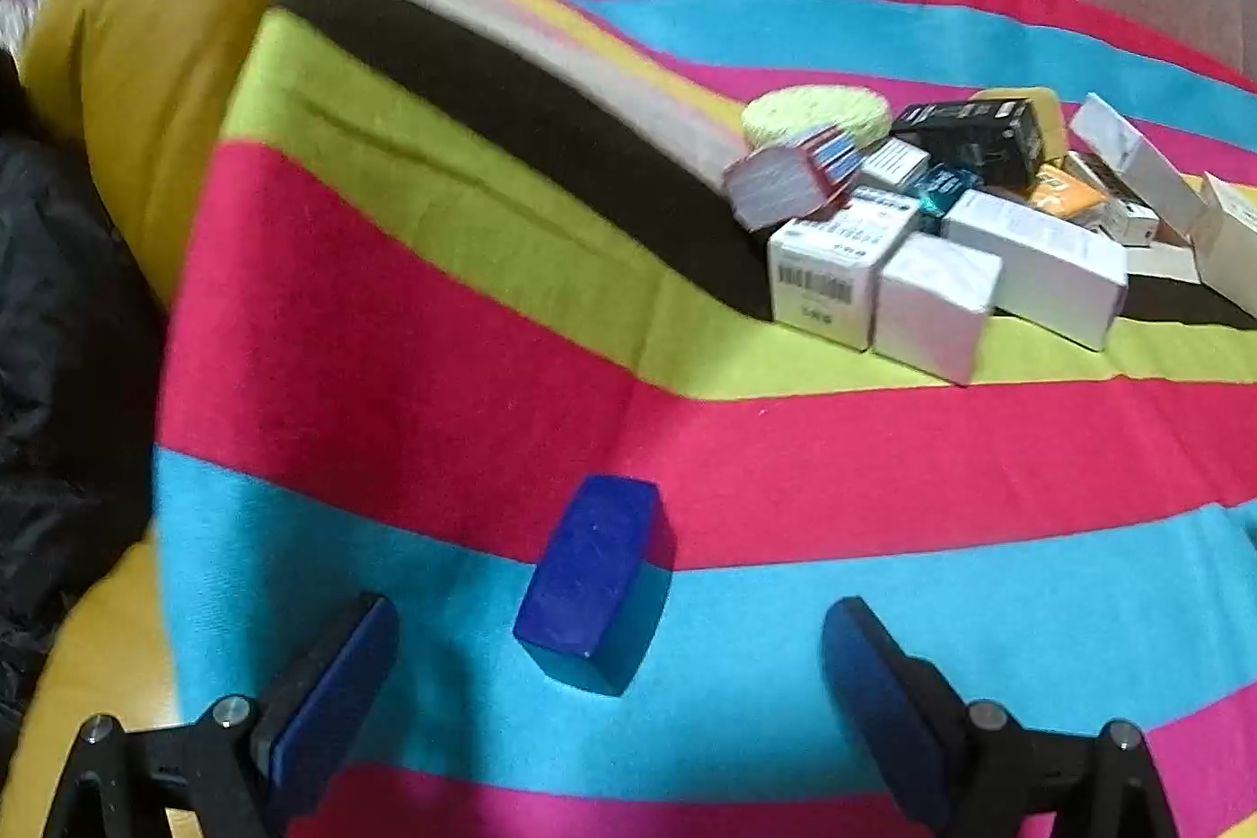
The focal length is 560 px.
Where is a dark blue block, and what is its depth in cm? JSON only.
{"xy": [592, 578], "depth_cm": 11.9}
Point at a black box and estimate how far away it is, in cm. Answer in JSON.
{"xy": [974, 139], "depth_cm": 19.2}
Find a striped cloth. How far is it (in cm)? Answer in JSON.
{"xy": [425, 383], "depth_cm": 13.1}
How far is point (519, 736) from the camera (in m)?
0.118
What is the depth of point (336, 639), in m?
0.093
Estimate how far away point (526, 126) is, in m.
0.146
